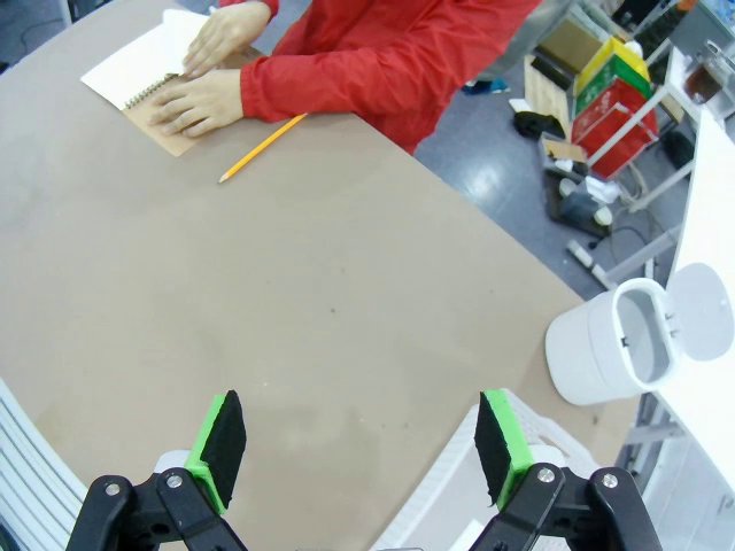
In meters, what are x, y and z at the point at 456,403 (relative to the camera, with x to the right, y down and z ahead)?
(0.104, 0.138, 0.469)

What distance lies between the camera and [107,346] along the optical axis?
0.397 m

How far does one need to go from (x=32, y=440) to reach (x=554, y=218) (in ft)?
6.527

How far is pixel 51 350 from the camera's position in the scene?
37.6 cm

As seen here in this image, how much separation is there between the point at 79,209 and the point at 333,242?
1.109 feet

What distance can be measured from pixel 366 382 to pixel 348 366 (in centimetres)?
2.7

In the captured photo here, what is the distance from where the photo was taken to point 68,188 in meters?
0.443

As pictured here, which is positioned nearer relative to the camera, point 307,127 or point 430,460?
point 430,460

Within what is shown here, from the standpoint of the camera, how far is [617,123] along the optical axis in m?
1.728

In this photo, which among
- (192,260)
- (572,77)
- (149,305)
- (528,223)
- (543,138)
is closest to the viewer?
(149,305)

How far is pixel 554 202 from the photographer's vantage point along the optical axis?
72.03 inches

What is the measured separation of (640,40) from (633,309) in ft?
10.423

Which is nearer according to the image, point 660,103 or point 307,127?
point 307,127

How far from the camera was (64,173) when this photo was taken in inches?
17.65

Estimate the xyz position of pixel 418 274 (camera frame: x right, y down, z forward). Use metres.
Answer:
(0.063, -0.014, 0.516)

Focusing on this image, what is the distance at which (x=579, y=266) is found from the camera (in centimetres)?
175.7

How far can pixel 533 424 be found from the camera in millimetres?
412

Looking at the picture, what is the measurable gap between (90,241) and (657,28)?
3685 millimetres

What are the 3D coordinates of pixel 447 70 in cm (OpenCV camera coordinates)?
(11.2, -30.4, 52.6)

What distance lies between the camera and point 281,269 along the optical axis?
1.565 feet

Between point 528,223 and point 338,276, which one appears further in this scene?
point 528,223

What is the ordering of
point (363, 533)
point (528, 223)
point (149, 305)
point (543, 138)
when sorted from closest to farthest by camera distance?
point (363, 533) → point (149, 305) → point (528, 223) → point (543, 138)

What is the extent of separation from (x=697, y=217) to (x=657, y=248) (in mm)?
817
